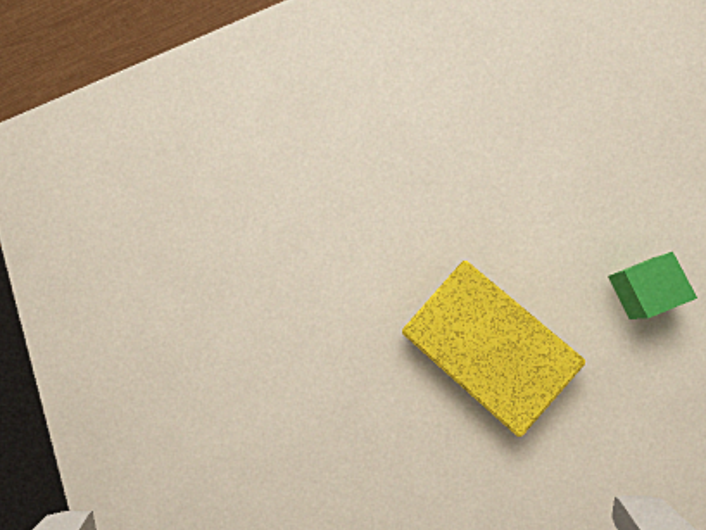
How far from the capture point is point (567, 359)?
360mm

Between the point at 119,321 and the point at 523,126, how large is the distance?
33.4cm

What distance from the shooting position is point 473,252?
39.9cm

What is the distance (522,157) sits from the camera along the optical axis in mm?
403

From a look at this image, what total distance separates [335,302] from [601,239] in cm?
19.1

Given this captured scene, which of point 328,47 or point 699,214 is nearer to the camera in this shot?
point 699,214

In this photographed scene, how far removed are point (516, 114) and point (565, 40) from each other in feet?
0.216

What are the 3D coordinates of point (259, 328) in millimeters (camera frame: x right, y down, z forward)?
(-68, 47, 410)

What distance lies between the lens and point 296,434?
0.398m

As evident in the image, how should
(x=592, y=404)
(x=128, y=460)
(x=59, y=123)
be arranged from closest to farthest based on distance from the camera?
(x=592, y=404)
(x=128, y=460)
(x=59, y=123)

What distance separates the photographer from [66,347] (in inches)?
16.77

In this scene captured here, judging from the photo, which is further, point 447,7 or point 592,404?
point 447,7

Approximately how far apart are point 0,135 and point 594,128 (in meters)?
0.466

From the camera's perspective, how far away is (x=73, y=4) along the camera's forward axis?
120.6cm

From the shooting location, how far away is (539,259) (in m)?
0.393

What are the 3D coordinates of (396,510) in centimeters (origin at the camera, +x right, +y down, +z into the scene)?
(2.9, 16.7, 38.5)

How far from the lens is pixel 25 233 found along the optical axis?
0.441 m

